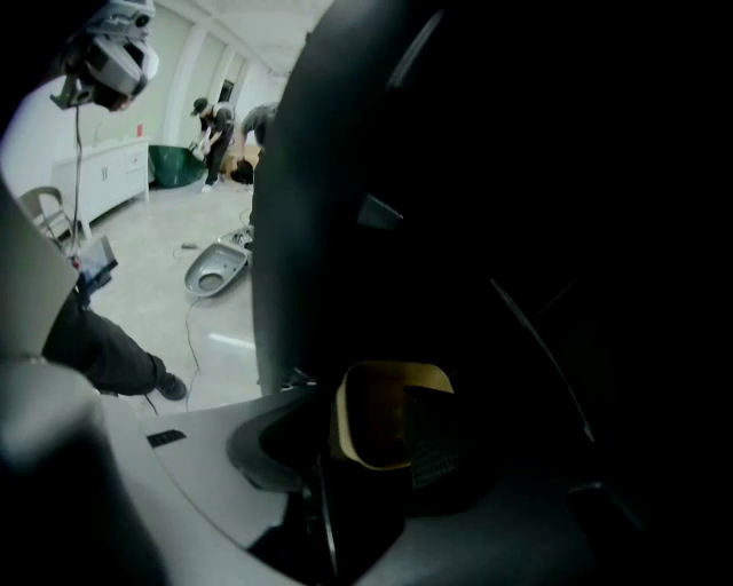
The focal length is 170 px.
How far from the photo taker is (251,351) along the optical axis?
0.808 m

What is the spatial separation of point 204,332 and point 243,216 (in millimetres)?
1490

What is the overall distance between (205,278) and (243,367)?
684mm

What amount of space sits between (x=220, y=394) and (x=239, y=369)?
15.7 centimetres

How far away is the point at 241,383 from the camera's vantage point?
681 millimetres

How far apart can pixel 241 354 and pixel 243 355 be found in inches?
0.54

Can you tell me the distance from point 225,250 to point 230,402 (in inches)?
39.54

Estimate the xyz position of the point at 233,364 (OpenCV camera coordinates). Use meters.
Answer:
(-0.658, 0.328, 0.719)

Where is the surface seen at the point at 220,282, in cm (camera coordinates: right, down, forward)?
(-95.5, -11.5, 95.8)

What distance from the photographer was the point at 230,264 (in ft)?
3.442

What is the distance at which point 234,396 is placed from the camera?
0.629m

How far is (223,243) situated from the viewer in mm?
1004

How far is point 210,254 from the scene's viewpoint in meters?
0.958

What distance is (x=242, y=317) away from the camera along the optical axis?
35.72 inches

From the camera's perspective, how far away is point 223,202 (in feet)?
5.487

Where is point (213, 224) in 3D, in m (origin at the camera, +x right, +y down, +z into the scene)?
(-1.496, -0.743, 1.323)

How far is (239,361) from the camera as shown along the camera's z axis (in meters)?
0.748

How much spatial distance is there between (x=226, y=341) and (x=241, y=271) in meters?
0.576
